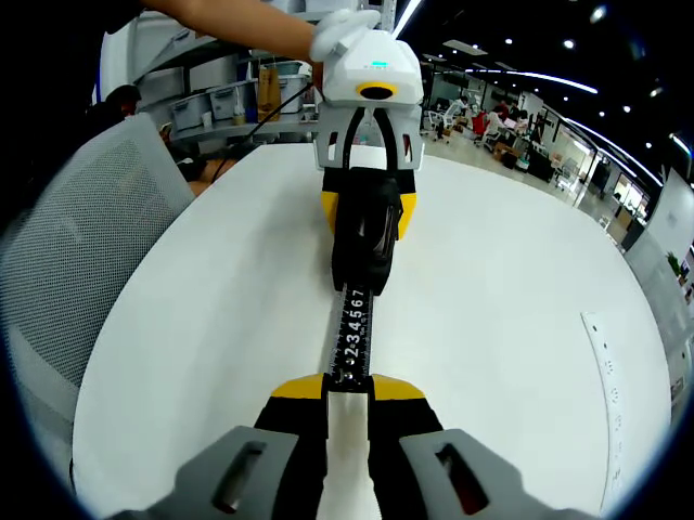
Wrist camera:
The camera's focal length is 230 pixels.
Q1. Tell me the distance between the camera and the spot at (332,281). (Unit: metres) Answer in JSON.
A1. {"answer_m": 0.200}

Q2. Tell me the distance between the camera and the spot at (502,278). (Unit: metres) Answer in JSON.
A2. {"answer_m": 0.218}

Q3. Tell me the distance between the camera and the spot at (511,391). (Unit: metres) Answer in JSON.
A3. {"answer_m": 0.131}

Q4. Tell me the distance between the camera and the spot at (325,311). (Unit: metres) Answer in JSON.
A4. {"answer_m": 0.179}

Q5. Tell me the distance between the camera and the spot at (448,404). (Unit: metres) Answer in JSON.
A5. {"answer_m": 0.129}

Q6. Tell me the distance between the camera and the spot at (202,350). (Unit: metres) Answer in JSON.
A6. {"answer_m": 0.142}

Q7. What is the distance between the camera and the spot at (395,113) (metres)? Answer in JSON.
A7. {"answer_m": 0.162}

